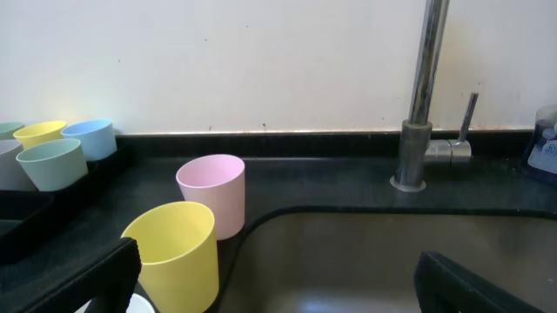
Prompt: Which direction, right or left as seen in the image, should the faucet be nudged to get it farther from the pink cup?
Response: right

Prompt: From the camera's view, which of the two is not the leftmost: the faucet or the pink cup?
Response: the faucet

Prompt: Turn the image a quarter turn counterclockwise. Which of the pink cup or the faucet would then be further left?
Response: the faucet

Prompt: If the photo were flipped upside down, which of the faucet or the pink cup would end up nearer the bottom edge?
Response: the faucet

